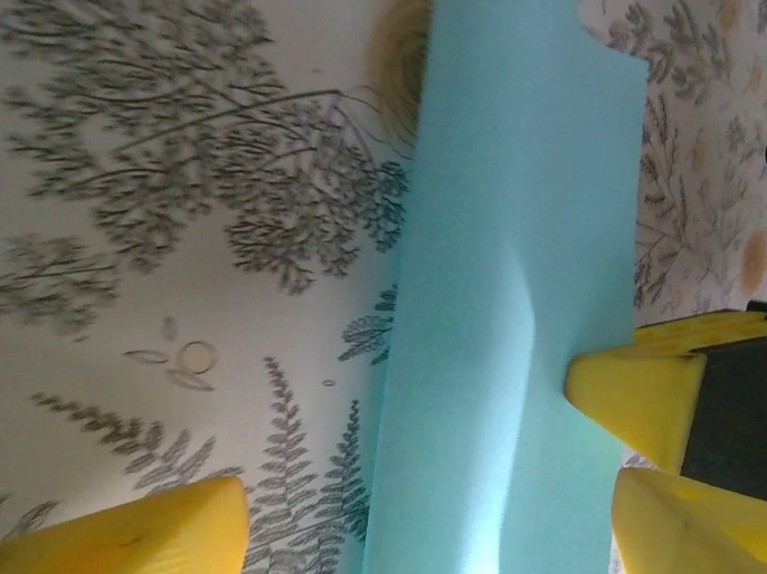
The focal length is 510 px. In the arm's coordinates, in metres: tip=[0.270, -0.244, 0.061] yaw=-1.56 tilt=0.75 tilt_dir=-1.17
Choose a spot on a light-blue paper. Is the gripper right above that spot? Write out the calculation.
Light-blue paper: pixel (495, 477)
Where the gripper would land: (311, 424)
Offset right in the image ≈ 0.046 m
Offset up in the image ≈ -0.023 m
Image right, in the arm's axes = (cos(yaw), sin(yaw)) = (cos(-1.56), sin(-1.56)) = (0.011, -1.000)
Image up, in the arm's axes = (-sin(yaw), cos(yaw)) = (1.000, 0.011)
Move = offset right × image right + offset up × image up = 0.046 × (0.011, -1.000) + (-0.023) × (1.000, 0.011) = (-0.022, -0.046) m
Goal = tip + move = (0.270, -0.244) + (-0.022, -0.046) = (0.248, -0.290) m
Distance to move = √((-0.022)² + (-0.046)²) = 0.051 m
Lined up (within 0.02 m)? 0.051 ≥ 0.02, so no
